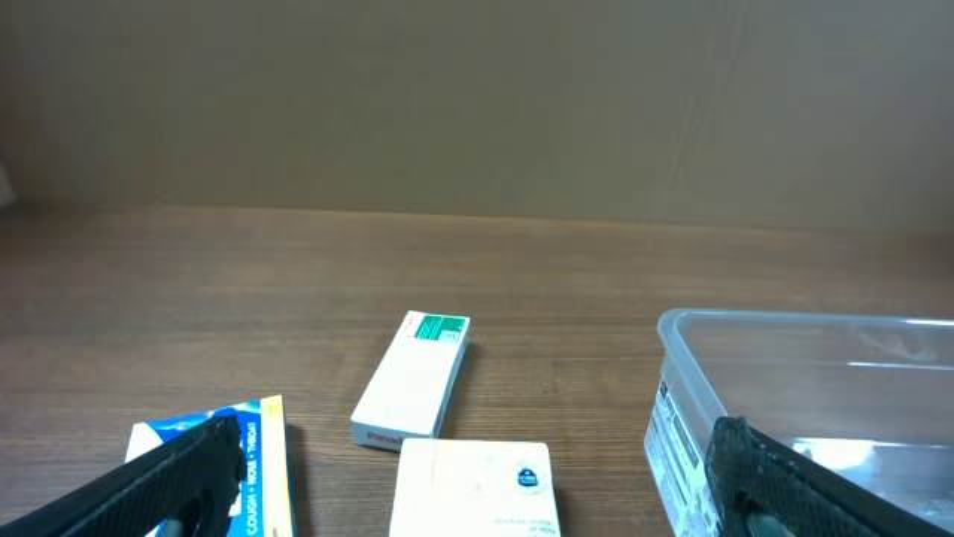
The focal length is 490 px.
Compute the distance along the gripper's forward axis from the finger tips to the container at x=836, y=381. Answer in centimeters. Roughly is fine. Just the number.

17

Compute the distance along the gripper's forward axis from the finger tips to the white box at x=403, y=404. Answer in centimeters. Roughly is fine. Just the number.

16

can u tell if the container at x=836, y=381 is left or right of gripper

right

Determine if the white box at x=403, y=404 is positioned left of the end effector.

yes

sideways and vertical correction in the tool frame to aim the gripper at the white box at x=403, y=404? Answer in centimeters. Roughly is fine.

left: 5 / down: 14

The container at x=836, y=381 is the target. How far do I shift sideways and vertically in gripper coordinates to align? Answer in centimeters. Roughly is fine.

right: 22 / down: 12

